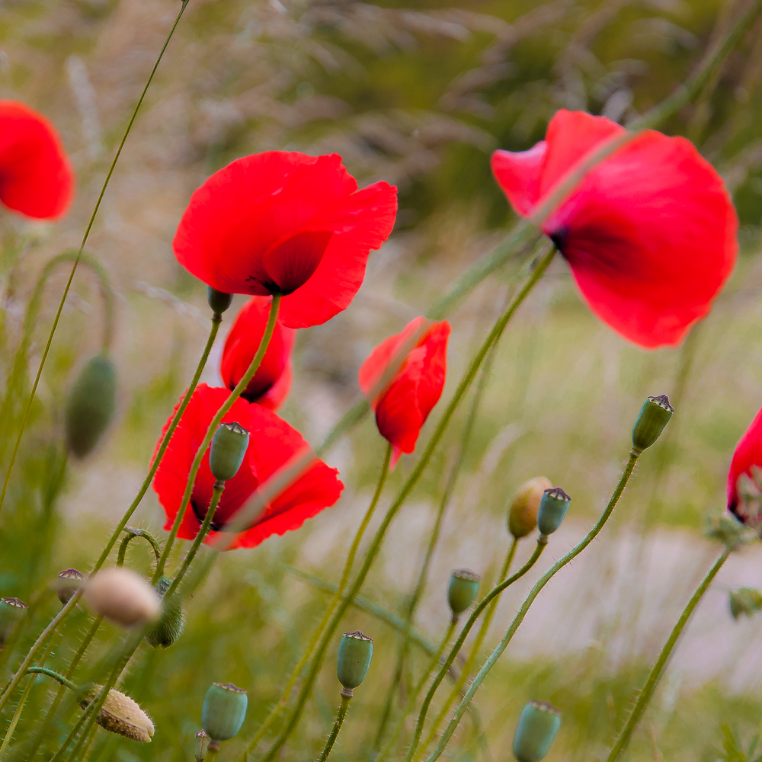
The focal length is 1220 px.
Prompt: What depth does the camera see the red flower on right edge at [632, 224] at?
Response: ~0.314 m

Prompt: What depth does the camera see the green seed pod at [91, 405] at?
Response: ~0.301 m

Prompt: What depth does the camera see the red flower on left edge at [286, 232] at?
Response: ~0.308 m

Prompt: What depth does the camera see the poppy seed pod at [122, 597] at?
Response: ~0.212 m

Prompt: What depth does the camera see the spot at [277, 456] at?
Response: ~0.322 m

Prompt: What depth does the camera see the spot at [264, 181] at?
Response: ~0.301 m

